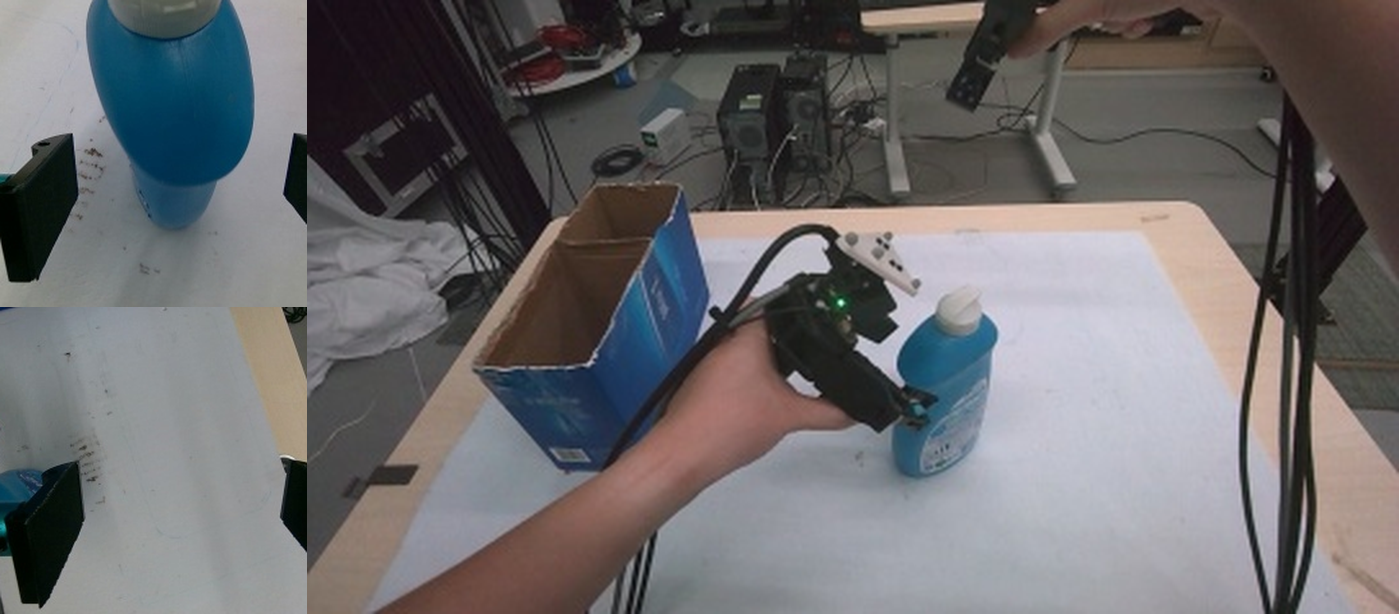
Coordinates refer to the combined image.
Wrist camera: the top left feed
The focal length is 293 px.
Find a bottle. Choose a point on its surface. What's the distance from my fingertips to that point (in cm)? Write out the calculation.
Where the fingertips would meet: pixel (181, 164), depth: about 11.4 cm
Bottle: pixel (171, 98), depth: about 8.6 cm
Forward = object depth - fingertip depth = 8.6 - 11.4 = -2.8 cm
Right of the fingertips: about -0.5 cm
Down from the fingertips: about -2.1 cm
Straight-line distance = sqrt(forward^2 + right^2 + down^2) = sqrt((-2.8)^2 + (-0.5)^2 + (-2.1)^2) = 3.5 cm
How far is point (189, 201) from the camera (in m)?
0.158
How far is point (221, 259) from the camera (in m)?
0.221
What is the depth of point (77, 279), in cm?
21.8
